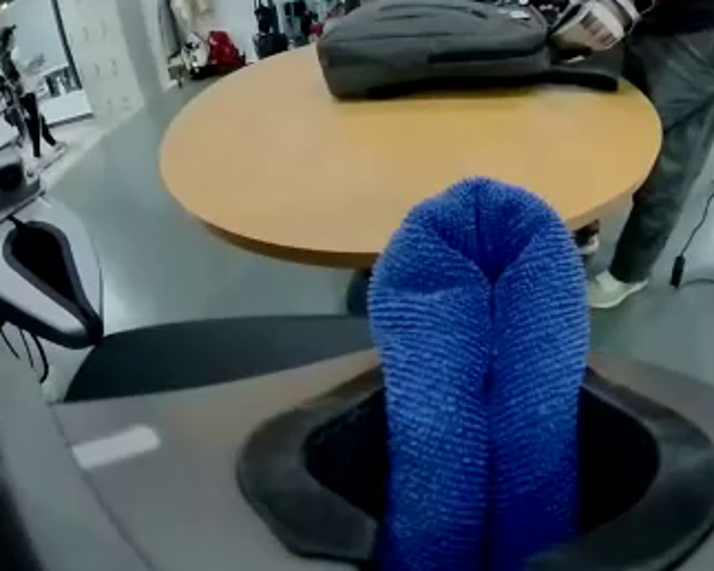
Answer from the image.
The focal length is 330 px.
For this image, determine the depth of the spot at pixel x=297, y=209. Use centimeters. 36.8 cm
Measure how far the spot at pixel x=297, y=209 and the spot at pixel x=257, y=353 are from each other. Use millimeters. 215 mm
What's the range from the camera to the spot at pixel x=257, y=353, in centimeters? 18.6 cm
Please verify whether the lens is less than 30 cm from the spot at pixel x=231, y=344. yes
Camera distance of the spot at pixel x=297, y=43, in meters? 3.401 m
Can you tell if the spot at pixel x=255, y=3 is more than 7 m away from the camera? no
